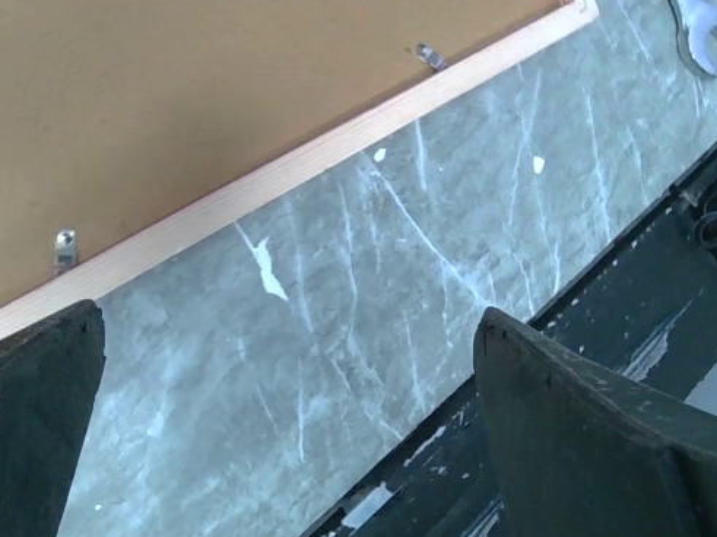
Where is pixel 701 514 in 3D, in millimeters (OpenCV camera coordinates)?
(34, 24, 66)

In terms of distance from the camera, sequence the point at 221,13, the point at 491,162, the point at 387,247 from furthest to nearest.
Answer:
the point at 491,162
the point at 387,247
the point at 221,13

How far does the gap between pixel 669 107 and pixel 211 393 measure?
1.144 ft

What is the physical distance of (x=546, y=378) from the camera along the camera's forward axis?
0.106 metres

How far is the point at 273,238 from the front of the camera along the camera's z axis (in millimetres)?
305

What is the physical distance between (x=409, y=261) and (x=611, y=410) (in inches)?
10.00

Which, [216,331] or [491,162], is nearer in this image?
[216,331]

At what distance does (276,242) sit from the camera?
0.306 meters

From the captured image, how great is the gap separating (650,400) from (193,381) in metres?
0.232

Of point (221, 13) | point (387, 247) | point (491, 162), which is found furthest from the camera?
point (491, 162)

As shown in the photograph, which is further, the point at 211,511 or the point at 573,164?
the point at 573,164

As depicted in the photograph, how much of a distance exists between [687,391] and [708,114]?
191mm

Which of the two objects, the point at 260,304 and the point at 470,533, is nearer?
the point at 260,304

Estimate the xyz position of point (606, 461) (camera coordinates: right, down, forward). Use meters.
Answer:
(0.032, 0.025, 0.086)

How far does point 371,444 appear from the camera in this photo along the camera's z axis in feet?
1.107

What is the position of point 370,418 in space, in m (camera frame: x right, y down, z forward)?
(0.005, 0.079, 0.336)

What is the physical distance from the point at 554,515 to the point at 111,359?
0.221 metres

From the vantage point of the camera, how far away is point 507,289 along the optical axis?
373mm

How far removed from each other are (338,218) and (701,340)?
286 millimetres

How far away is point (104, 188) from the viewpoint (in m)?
0.267

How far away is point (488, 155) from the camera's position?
1.186 ft

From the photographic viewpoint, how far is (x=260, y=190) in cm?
29.8

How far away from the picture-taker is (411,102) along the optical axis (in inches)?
12.98
